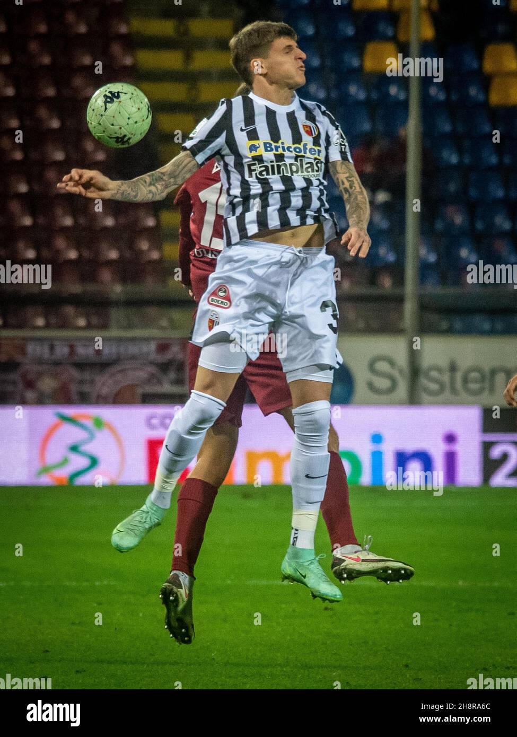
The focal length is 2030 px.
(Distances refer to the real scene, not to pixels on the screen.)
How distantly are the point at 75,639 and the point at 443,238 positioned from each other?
414 inches

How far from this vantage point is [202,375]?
19.4 ft

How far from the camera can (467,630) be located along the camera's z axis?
774 cm

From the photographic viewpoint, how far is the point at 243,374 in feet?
21.1

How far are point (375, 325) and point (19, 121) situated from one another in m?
3.76

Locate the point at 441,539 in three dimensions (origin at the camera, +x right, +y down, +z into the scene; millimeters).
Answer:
(1012, 946, 11203)

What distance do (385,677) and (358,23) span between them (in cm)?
1340

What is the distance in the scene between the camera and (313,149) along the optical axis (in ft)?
19.9

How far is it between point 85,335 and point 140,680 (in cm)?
842

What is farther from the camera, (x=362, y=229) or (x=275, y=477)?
(x=275, y=477)

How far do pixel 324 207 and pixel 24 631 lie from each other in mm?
2358

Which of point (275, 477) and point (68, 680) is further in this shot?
point (275, 477)

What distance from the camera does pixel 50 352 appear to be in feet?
48.4

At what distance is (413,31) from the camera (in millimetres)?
10906

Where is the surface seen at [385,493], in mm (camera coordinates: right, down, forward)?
(904, 887, 14383)

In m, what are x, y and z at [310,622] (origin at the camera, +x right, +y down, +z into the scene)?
(0.21, 0.99, 7.91)

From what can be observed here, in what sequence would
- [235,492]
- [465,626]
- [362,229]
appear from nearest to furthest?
1. [362,229]
2. [465,626]
3. [235,492]

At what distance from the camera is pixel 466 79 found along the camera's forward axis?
18.9m

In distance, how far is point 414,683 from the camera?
6523 millimetres

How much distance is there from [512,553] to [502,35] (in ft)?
33.6

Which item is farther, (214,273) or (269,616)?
(269,616)

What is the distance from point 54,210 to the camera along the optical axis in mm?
16984

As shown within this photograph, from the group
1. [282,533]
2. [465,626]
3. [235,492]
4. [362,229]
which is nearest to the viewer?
[362,229]
